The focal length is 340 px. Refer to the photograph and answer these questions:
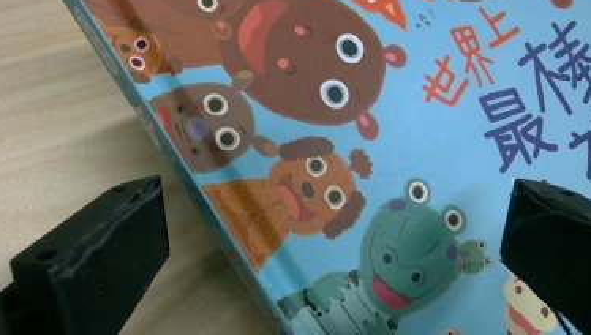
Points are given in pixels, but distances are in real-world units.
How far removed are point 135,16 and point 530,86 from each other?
12.2 cm

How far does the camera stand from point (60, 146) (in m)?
0.121

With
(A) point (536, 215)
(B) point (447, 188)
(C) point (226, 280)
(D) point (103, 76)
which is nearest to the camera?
(A) point (536, 215)

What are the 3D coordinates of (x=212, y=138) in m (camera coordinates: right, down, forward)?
(-0.020, -0.007, 0.081)

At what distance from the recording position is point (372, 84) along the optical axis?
0.314 feet

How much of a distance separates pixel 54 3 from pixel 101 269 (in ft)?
0.476

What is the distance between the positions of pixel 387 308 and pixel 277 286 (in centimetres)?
2.9

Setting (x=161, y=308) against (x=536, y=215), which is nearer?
(x=536, y=215)

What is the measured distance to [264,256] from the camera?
79mm

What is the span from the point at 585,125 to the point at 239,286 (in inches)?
5.33

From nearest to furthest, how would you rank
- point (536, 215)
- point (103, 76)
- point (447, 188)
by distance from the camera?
point (536, 215), point (447, 188), point (103, 76)

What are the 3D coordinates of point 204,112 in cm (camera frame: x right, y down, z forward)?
(-2.1, -1.3, 8.2)

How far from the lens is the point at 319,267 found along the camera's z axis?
82 millimetres

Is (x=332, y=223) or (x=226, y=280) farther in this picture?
(x=226, y=280)

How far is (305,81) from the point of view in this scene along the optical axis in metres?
0.090

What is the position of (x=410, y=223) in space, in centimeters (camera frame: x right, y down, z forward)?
(3.1, 1.5, 9.1)

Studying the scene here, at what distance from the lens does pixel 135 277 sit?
71mm

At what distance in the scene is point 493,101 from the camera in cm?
10.7

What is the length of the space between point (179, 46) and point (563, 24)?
139 millimetres

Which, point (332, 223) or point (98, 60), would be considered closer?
point (332, 223)

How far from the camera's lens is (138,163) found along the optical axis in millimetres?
128

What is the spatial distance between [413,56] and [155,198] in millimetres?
81

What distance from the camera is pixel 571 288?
0.065 m
